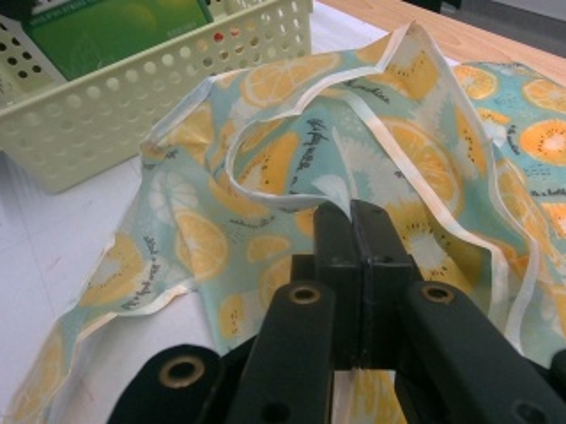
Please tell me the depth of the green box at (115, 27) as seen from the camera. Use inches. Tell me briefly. In camera coordinates, the green box at (115, 27) has a depth of 12.4 in.
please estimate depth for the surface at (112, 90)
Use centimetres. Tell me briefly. The depth of the surface at (112, 90) is 30.1 cm.
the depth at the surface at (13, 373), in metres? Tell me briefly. The estimated depth of the surface at (13, 373) from the camera is 0.240 m.
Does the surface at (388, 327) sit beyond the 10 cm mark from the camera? No
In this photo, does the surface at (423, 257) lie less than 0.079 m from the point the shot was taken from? No
